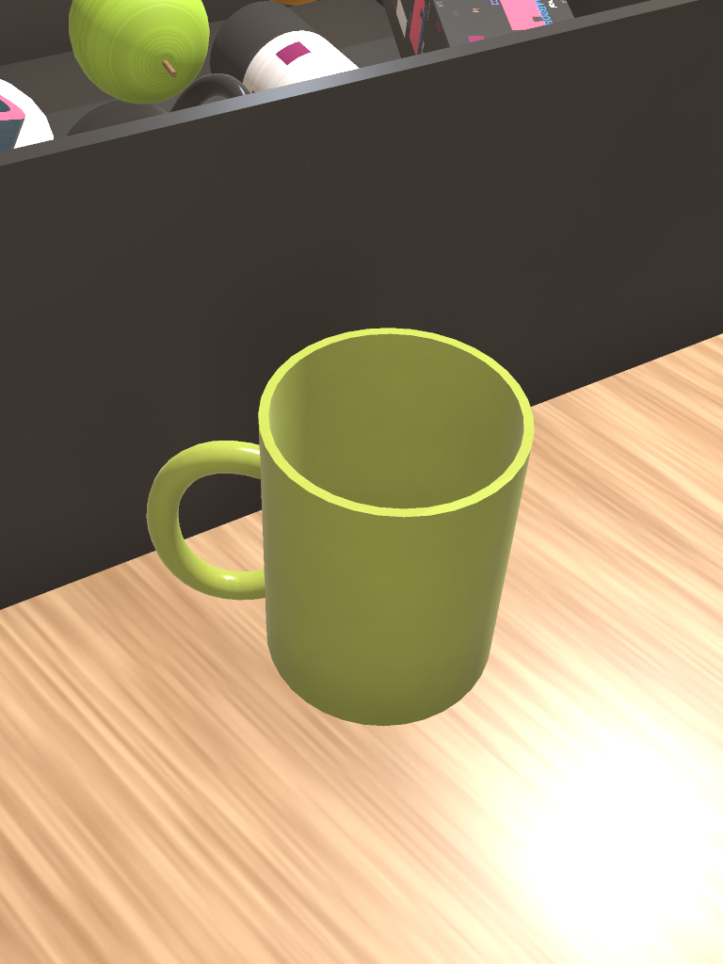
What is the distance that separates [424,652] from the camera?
1.162 feet

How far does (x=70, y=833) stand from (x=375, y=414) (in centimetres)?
16.5

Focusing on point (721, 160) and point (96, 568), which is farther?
point (721, 160)

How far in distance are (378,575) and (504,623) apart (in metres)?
0.103

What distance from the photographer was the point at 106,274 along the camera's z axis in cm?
33.7

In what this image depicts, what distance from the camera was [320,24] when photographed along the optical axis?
73.7 centimetres

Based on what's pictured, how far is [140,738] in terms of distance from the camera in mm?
375

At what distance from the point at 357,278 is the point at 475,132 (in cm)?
6.2

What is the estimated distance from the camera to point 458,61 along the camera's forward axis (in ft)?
1.154

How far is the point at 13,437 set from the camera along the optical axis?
360 mm

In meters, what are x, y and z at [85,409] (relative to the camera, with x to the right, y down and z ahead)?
(-0.089, -0.024, 0.367)

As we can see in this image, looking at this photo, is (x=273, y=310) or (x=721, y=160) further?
(x=721, y=160)

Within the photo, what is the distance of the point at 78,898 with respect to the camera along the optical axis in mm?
337

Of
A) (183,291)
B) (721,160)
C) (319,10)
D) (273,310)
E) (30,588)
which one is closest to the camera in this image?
(183,291)

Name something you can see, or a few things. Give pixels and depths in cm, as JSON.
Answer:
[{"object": "mug", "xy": [361, 570], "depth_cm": 32.4}]

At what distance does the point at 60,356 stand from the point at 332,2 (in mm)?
506

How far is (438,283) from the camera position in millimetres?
413

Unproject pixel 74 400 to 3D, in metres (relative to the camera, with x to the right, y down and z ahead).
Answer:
(-0.091, -0.026, 0.363)
